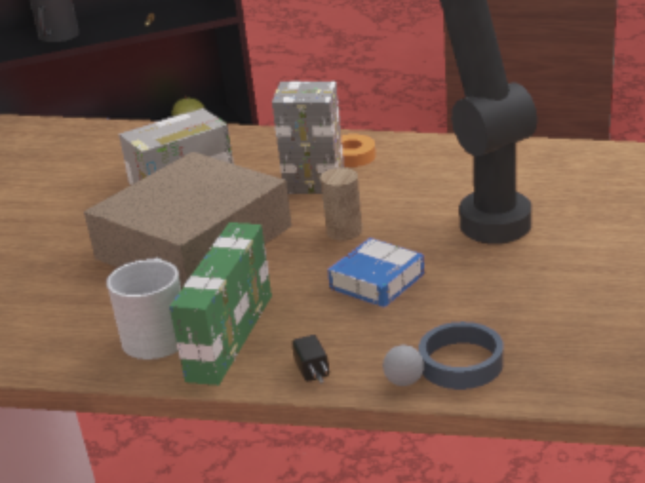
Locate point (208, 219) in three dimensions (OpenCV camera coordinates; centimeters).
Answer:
(-13.3, -2.5, 142.6)

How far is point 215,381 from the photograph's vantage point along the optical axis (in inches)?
49.22

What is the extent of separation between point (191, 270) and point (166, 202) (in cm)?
11.2

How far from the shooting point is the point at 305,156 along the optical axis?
1577 mm

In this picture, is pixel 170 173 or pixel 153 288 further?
pixel 170 173

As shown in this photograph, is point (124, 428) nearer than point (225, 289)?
No

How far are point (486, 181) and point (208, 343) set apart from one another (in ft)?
1.369

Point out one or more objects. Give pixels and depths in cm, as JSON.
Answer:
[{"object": "ball", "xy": [402, 366], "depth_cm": 119.5}, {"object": "box", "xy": [375, 272], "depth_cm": 136.5}, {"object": "plug", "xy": [311, 358], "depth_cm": 123.0}]

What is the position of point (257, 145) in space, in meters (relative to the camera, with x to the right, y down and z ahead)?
(-0.091, -0.139, 1.748)

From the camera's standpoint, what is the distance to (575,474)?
217.5cm

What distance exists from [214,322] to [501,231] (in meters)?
0.404

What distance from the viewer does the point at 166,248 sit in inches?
55.02

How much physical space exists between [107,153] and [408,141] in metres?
0.432

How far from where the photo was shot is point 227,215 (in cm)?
143.0

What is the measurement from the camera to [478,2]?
1365 millimetres

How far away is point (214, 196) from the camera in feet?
4.837

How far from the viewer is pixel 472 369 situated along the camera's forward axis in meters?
1.193
